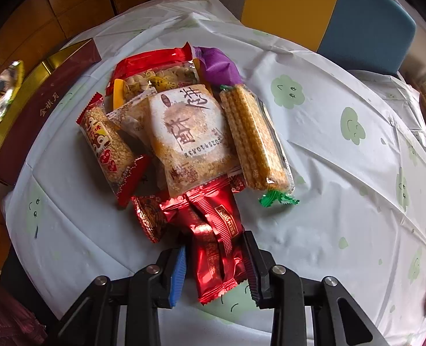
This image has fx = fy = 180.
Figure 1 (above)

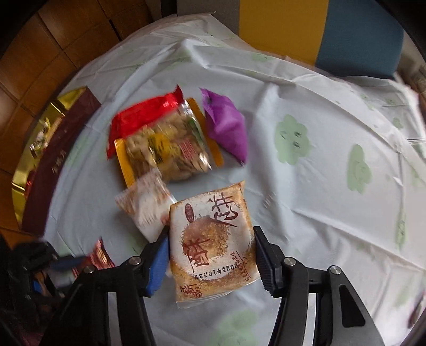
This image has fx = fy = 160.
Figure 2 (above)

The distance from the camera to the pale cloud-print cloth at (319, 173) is six inches.
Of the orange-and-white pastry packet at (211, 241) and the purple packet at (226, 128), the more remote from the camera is the purple packet.
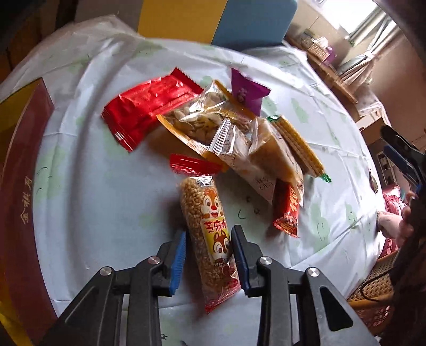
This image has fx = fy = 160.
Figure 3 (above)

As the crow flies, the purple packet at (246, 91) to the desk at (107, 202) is seven inches.
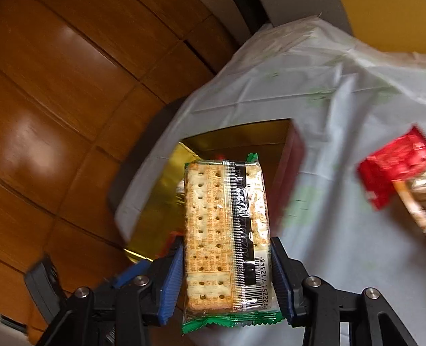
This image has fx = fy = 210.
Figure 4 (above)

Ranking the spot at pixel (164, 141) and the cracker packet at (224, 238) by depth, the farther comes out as the spot at pixel (164, 141).
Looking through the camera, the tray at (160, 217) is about sixteen inches away.
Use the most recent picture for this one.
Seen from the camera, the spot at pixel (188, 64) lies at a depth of forty-three inches.
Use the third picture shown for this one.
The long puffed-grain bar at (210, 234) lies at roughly four inches from the camera.
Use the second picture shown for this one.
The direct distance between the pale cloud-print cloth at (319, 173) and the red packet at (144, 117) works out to eight inches.
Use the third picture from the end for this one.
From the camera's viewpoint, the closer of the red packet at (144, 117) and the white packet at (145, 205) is the white packet.
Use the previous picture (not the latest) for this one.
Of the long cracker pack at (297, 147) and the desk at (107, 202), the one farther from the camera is the long cracker pack.
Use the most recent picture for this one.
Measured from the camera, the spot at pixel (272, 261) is four inches away.
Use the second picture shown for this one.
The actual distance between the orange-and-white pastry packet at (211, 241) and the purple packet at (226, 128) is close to three inches.
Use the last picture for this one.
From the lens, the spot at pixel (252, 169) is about five inches away.
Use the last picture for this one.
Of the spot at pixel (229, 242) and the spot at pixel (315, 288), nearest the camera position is the spot at pixel (315, 288).
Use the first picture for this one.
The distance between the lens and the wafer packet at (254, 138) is four inches.
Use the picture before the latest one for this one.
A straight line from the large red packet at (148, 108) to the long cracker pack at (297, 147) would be six inches long.
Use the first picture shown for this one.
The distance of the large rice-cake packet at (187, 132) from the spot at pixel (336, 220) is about six inches.
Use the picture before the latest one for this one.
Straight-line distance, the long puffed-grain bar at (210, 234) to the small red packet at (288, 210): four inches.
